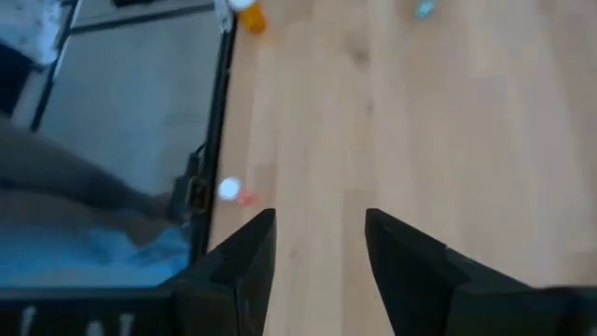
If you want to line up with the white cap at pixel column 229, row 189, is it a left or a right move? Left.
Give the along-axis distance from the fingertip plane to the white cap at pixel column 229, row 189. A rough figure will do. 10 inches.
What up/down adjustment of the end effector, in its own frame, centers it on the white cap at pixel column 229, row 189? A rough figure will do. 4 inches down.
